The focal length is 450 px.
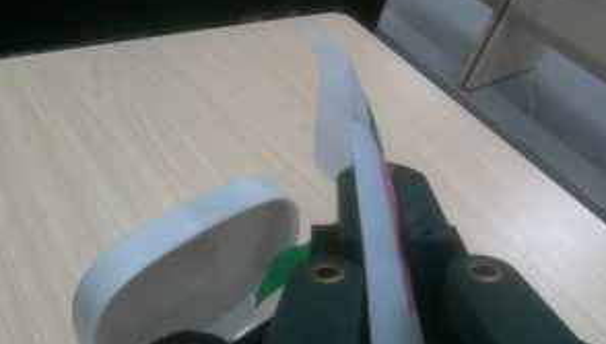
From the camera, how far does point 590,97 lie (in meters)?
2.005

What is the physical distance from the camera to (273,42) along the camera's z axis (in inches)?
20.99

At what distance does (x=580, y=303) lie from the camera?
0.360 meters

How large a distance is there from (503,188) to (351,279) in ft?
1.392

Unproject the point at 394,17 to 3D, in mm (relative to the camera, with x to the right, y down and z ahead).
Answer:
(435, -730, 2082)

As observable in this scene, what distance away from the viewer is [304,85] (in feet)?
1.604

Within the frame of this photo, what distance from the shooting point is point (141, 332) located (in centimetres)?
13.6

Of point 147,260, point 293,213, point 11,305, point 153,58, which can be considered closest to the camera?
point 147,260

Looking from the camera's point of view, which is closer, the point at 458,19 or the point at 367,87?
the point at 367,87

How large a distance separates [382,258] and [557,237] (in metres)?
0.404

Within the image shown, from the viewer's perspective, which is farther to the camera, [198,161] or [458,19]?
[458,19]

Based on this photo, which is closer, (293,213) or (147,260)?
(147,260)

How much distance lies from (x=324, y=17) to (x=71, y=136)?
365 millimetres

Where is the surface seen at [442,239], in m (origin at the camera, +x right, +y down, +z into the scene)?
(0.025, 0.012, 0.077)

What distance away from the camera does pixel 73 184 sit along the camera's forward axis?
344mm

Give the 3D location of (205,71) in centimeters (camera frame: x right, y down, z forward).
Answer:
(-10.0, -10.4, 46.9)

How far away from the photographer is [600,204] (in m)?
1.509

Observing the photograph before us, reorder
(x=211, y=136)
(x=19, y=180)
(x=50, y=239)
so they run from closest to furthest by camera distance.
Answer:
(x=50, y=239) < (x=19, y=180) < (x=211, y=136)

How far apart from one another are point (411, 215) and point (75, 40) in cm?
88.9

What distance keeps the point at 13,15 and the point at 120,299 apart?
2.609ft

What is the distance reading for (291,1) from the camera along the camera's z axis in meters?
1.123

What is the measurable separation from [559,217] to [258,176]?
0.302m

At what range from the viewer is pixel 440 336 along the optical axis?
2.73 inches
